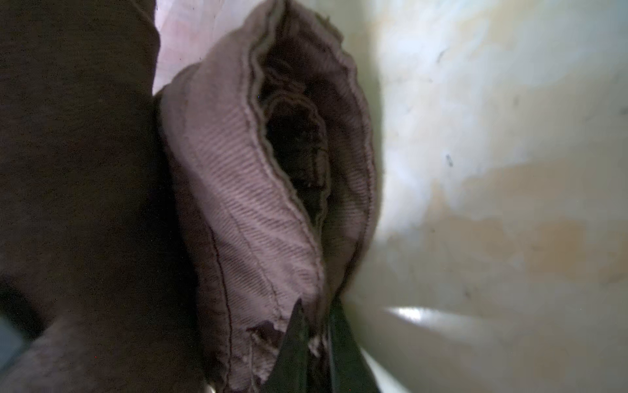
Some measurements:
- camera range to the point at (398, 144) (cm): 7
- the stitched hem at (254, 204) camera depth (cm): 7
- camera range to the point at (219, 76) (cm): 6
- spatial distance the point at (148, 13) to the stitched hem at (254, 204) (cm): 10
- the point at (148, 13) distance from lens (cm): 9
